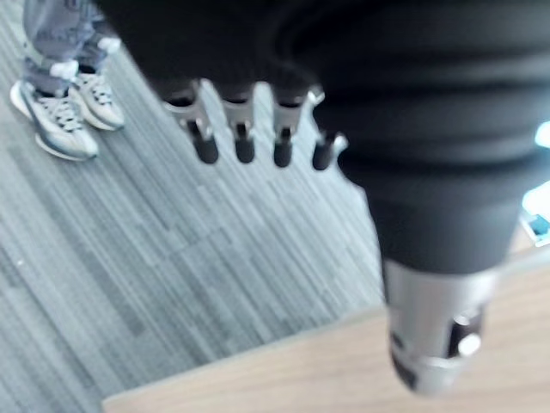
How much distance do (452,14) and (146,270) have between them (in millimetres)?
749

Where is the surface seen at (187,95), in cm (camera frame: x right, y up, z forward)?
(-3.5, 4.3, 9.6)

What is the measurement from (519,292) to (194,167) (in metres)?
0.96

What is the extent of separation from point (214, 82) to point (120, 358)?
0.66 m

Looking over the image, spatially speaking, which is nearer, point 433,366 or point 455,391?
point 433,366

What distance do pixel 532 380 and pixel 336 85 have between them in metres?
0.17

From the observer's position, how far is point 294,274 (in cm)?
106.4

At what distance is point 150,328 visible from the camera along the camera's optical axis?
0.60 meters

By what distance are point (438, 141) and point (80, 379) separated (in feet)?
2.23

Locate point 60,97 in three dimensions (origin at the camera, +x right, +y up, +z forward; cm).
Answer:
(-56.3, 28.9, 65.9)

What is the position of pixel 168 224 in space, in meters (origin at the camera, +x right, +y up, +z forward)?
(-0.338, -0.036, 0.769)

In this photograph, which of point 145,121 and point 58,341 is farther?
point 145,121

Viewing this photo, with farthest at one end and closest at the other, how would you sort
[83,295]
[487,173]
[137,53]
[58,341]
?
[83,295]
[58,341]
[137,53]
[487,173]

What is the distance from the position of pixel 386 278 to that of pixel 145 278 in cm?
71.2

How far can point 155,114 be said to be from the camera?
953mm

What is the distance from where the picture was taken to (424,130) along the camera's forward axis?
0.04m

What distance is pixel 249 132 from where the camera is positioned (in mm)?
159

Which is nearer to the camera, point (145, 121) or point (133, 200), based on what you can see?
point (133, 200)

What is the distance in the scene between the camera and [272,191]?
49.62 inches

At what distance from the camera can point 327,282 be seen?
120.4cm

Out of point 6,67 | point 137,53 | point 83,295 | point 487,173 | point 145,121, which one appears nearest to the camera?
point 487,173

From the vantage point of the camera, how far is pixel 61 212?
59.3 centimetres

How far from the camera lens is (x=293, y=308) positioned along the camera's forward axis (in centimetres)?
96.6
